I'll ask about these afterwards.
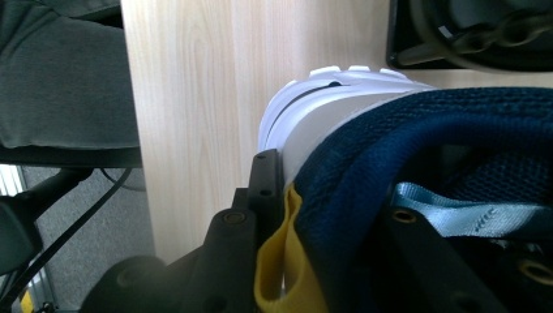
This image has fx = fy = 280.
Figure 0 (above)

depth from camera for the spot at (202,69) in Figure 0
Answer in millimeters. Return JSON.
{"estimate_mm": 286}

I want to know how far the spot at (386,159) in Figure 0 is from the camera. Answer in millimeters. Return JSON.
{"estimate_mm": 70}

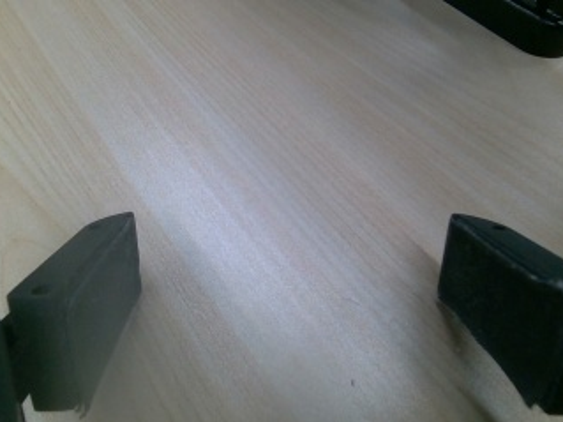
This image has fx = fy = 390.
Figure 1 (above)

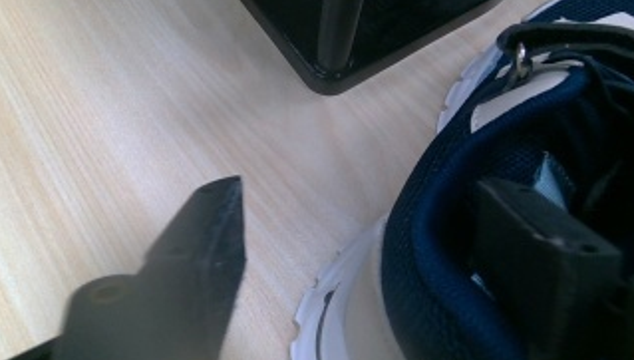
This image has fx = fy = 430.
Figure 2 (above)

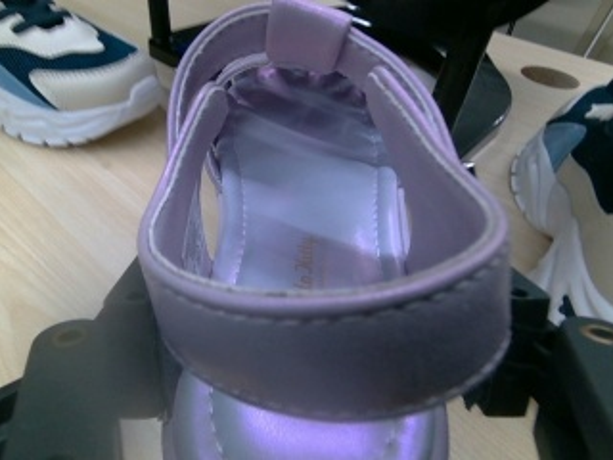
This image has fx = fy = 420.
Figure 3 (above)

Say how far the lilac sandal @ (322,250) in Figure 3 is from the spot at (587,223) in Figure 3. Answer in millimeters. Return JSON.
{"estimate_mm": 110}

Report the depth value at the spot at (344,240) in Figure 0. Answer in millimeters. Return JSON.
{"estimate_mm": 70}

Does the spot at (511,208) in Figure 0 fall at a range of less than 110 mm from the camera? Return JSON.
{"estimate": true}

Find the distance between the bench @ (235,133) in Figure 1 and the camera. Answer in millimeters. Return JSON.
{"estimate_mm": 128}

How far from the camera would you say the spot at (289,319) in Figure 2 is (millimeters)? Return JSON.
{"estimate_mm": 167}

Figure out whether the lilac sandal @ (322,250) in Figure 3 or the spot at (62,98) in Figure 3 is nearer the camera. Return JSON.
{"estimate": "lilac sandal @ (322,250) in Figure 3"}

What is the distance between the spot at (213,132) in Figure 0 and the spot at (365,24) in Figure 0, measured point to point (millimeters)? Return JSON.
{"estimate_mm": 185}

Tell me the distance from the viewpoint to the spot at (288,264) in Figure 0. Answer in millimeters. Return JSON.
{"estimate_mm": 68}

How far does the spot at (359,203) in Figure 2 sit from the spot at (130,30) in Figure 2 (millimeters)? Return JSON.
{"estimate_mm": 140}

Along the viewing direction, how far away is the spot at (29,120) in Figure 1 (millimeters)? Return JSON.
{"estimate_mm": 126}

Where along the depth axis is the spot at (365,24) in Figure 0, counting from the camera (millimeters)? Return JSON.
{"estimate_mm": 270}

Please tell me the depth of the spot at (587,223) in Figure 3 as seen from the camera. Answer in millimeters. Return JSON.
{"estimate_mm": 165}

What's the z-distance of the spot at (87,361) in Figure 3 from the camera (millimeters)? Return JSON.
{"estimate_mm": 59}

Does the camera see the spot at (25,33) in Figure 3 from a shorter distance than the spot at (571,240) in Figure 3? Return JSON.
{"estimate": false}

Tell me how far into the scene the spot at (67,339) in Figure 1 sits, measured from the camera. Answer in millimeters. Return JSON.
{"estimate_mm": 58}

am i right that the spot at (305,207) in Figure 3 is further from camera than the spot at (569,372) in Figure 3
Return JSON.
{"estimate": true}

